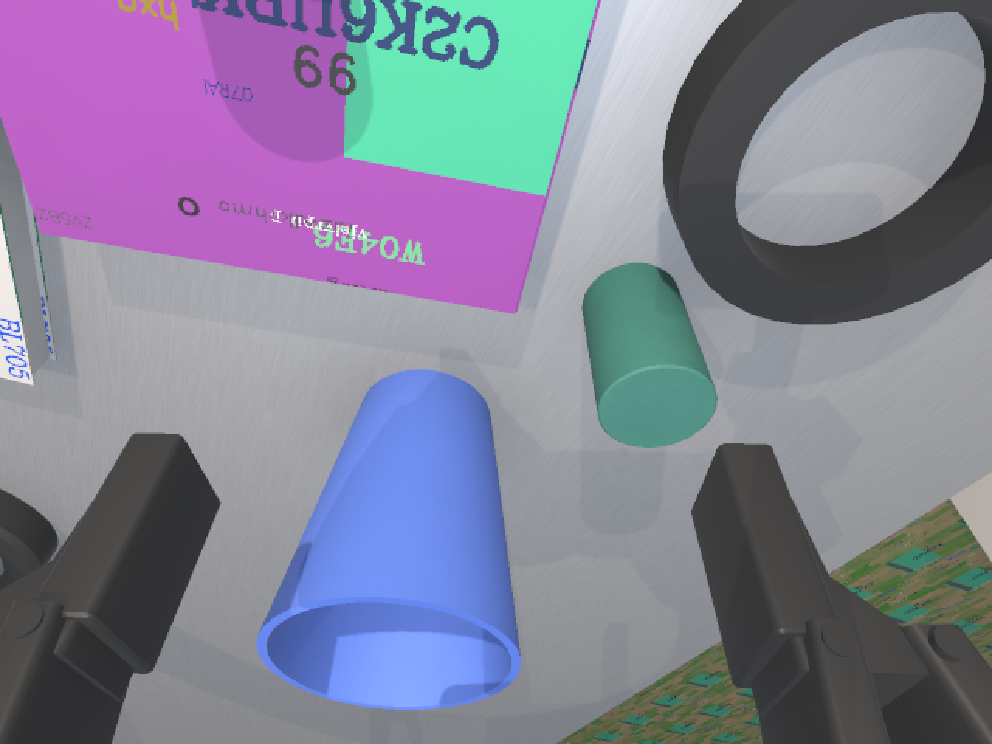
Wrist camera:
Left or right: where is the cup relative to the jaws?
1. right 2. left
2
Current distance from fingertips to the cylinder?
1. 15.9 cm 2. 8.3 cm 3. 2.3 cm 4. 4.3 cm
2
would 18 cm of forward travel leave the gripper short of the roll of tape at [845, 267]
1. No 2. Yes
1
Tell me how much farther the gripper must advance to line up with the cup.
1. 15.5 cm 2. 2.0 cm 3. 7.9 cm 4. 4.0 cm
2
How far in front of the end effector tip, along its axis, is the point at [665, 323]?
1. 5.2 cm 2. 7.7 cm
2
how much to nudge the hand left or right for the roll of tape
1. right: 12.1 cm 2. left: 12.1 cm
1
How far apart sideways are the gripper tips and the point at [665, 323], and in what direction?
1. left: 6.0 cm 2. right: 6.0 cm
2
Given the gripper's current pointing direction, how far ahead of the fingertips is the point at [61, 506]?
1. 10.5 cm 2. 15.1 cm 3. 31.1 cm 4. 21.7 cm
1
